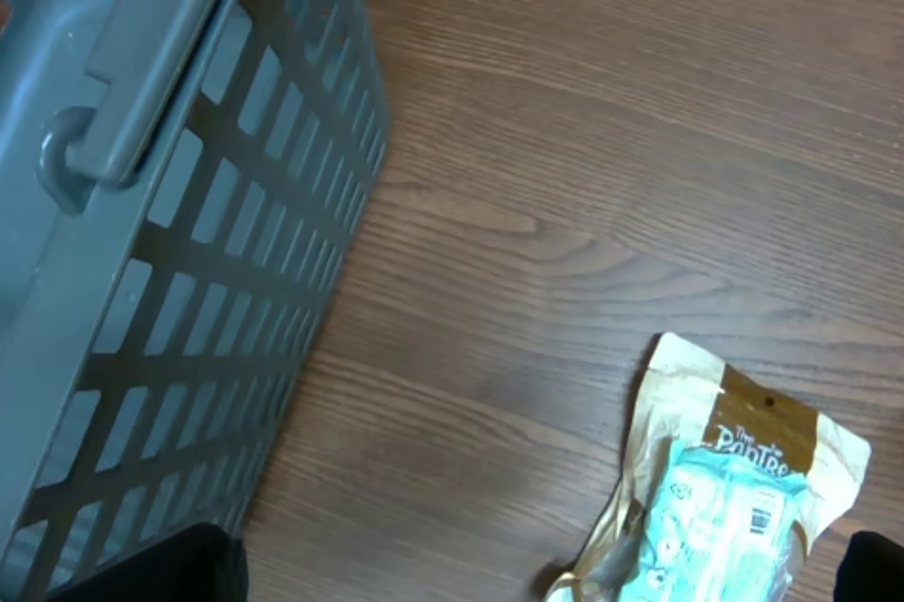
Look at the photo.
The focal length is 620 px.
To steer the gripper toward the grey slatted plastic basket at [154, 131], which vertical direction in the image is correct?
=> up
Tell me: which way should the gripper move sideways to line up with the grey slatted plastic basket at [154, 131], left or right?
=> left
